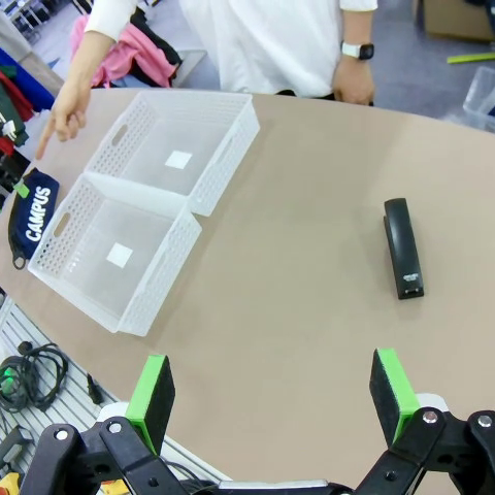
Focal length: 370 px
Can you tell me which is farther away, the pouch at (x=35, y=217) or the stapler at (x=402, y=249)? the pouch
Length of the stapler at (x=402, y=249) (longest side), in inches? 4.7 inches
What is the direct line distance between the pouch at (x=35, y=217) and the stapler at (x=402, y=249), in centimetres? 74.1 centimetres
